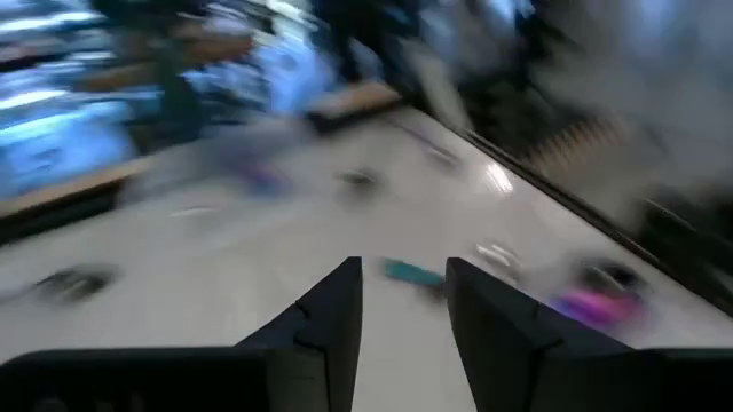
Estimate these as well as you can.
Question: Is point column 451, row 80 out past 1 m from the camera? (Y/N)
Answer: N

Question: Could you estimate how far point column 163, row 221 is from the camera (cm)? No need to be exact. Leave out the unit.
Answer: 50

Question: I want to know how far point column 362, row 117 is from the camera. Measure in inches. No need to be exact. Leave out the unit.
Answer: 27

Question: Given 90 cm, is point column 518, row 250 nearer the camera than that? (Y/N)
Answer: Y

